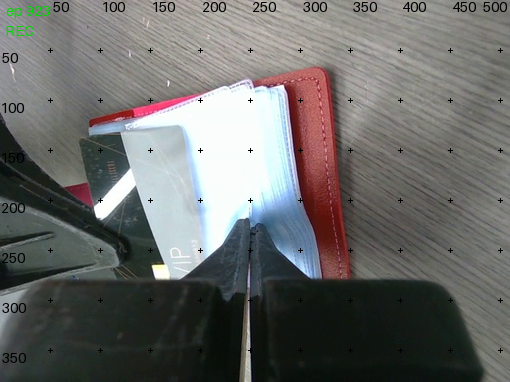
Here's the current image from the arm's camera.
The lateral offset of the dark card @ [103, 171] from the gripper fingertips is seven centimetres left.
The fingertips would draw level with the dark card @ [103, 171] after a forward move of two centimetres.
